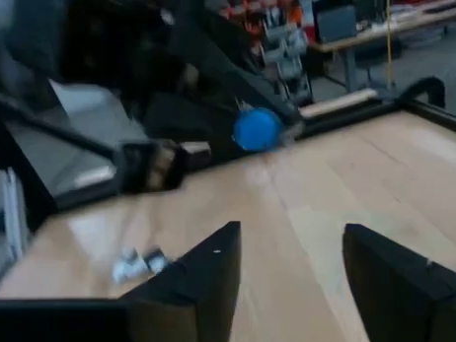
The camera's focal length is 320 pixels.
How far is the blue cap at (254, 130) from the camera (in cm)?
16.7
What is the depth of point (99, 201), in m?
0.608
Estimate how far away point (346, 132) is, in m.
0.610
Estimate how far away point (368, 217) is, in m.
0.382
